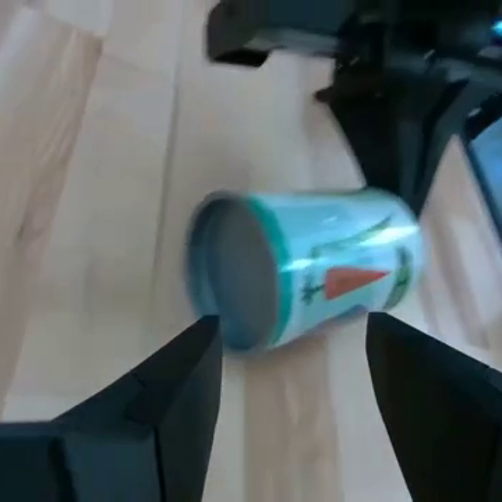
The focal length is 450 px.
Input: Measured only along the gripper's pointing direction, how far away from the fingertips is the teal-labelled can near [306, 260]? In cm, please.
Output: Around 5.2 centimeters to go.
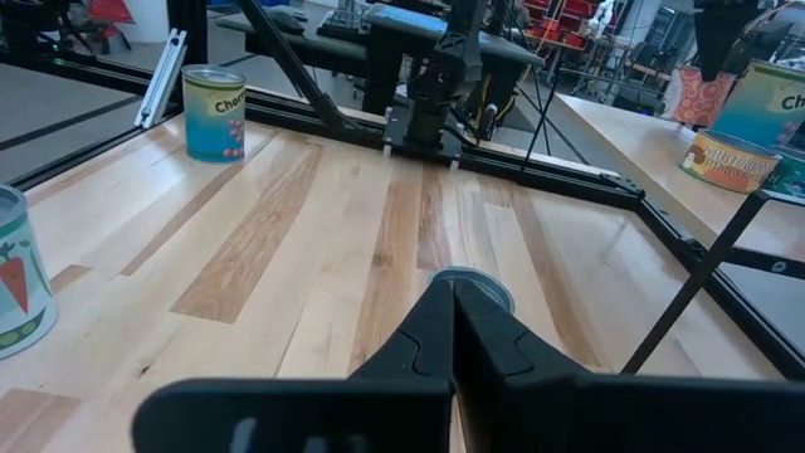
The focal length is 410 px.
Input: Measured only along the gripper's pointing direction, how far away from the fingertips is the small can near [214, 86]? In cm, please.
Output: Around 37.5 centimeters to go.
